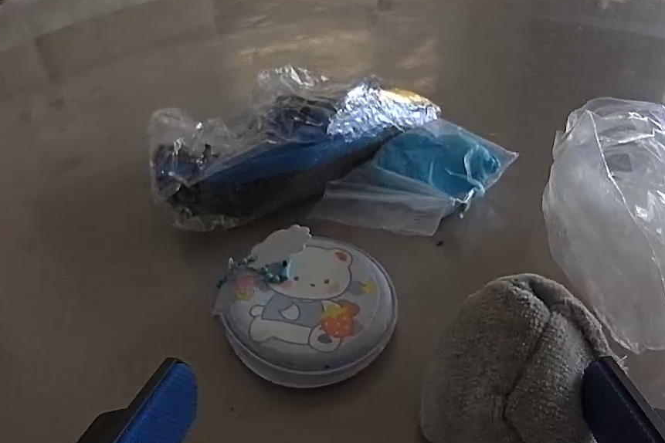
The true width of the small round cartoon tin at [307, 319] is 5.4cm.
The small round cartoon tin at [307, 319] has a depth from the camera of 13.9cm.
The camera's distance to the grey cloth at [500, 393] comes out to 10.6cm.
